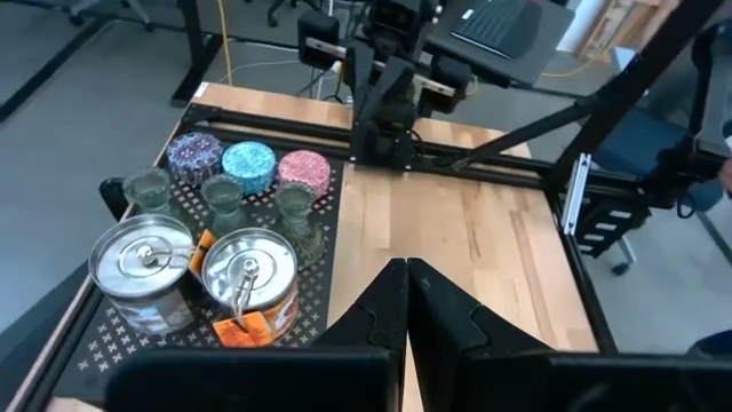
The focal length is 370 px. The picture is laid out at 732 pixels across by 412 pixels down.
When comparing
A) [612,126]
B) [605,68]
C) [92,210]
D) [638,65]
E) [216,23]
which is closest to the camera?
[638,65]

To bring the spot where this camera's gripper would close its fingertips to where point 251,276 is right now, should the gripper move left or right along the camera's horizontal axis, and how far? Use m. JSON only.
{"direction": "left", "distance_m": 0.106}

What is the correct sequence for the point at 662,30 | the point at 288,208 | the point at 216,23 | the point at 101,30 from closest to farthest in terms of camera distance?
the point at 288,208 → the point at 662,30 → the point at 101,30 → the point at 216,23

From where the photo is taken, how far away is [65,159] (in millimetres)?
1625

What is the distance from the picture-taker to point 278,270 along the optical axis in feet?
1.011

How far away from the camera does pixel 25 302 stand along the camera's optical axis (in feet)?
4.017

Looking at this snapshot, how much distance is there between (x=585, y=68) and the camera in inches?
125.22

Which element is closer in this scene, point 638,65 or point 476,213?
point 638,65

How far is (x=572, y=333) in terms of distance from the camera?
1.881ft

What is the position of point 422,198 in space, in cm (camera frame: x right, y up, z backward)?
(10.0, 2.1, -69.8)

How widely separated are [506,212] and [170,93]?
2006 millimetres

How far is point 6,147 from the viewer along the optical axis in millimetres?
1609

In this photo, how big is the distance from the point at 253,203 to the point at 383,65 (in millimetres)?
224

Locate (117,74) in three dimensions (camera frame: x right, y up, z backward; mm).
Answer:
(-1413, 755, -2051)

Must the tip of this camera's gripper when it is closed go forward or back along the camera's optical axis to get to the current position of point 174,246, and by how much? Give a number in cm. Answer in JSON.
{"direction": "forward", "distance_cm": 19.3}

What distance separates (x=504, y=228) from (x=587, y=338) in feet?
0.723

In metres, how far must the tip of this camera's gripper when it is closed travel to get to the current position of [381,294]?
0.031

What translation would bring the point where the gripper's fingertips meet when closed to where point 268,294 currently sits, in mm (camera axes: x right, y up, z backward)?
(-90, -48, -183)

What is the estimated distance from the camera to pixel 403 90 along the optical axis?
401 mm

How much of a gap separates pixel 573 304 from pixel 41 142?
215.7 cm

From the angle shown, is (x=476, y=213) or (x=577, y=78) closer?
(x=476, y=213)

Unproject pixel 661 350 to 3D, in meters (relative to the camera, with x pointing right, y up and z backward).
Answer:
(1.220, -0.588, -1.527)

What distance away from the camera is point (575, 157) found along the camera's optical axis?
0.698 meters

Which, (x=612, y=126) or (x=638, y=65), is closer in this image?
(x=638, y=65)

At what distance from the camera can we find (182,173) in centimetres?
43.1

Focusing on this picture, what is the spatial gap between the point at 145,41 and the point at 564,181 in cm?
257.2

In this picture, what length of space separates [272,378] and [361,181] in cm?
66.8
